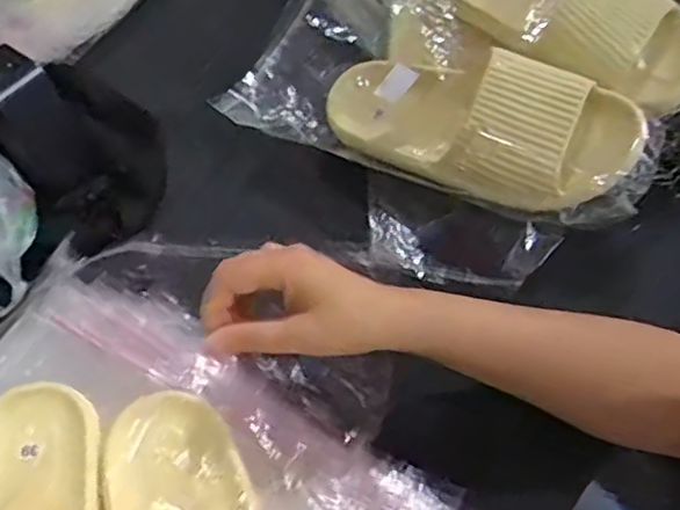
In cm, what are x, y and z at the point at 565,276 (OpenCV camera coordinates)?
(17.7, 1.7, 55.8)

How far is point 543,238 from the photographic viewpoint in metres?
0.542

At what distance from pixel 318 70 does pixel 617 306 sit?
0.318 metres

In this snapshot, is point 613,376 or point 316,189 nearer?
point 613,376

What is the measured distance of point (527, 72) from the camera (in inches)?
20.16

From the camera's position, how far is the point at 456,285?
0.546 m

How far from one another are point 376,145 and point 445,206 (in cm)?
7.9

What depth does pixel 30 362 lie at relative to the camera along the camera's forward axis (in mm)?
481

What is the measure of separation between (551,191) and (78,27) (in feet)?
1.673

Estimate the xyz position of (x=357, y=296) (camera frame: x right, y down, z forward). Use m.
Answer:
(0.011, 0.024, 0.422)

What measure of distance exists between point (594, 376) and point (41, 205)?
44.3cm

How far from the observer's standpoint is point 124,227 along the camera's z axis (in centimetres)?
59.2

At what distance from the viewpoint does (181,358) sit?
492 millimetres

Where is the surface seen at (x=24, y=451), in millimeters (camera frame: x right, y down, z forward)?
(-193, 121, 437)

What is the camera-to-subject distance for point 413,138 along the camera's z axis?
1.853ft

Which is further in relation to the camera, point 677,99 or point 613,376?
point 677,99

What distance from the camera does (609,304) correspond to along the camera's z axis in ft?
1.885

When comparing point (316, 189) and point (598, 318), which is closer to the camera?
point (598, 318)

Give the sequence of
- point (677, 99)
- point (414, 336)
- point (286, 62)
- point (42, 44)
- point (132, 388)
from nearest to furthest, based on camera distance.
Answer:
point (414, 336) → point (132, 388) → point (677, 99) → point (286, 62) → point (42, 44)

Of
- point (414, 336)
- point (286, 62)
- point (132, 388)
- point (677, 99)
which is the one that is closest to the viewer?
point (414, 336)

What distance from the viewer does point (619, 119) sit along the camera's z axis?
1.768 feet

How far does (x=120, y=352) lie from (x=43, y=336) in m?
0.055

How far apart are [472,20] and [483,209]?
0.163 meters
